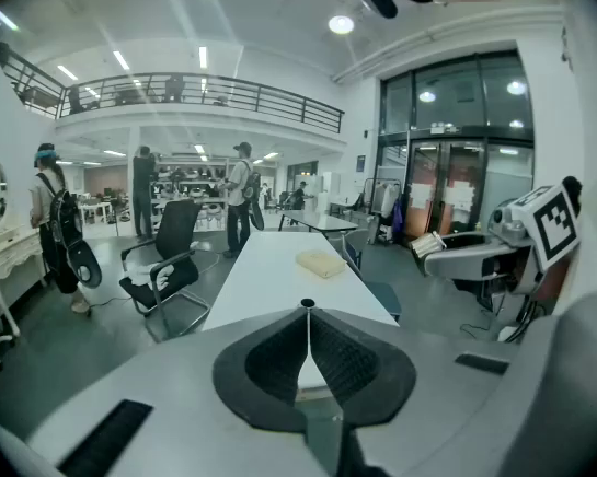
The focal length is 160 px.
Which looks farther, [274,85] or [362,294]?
[274,85]

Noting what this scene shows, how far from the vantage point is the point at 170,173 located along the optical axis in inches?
129.50

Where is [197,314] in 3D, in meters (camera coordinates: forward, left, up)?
(1.367, 0.948, -0.724)

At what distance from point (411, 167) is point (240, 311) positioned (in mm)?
4087

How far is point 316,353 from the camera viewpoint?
0.328 ft

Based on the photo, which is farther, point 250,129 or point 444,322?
point 250,129

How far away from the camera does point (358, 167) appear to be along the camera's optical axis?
3980mm

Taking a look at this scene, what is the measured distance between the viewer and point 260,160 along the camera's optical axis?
4.845 metres

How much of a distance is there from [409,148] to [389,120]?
3.253 feet

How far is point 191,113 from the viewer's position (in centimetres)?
270.8

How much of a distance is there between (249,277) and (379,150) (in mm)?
4397

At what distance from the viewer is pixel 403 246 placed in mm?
3442

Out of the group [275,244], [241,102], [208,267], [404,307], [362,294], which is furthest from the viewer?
[241,102]

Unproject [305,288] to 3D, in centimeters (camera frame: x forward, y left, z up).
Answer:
(71.0, -2.8, -21.9)

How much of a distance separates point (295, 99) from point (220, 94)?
1924 mm

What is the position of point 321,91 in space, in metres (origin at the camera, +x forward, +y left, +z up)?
(3.821, -0.646, 4.359)

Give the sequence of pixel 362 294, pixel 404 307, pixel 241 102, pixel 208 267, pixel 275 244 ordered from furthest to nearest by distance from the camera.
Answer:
pixel 241 102
pixel 208 267
pixel 404 307
pixel 275 244
pixel 362 294

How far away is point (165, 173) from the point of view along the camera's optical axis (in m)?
3.199

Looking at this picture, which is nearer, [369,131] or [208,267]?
[208,267]

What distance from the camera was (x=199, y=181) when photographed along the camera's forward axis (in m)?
3.759

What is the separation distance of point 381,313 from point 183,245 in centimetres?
125.1

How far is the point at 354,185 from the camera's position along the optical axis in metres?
4.168

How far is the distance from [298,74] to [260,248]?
16.684ft
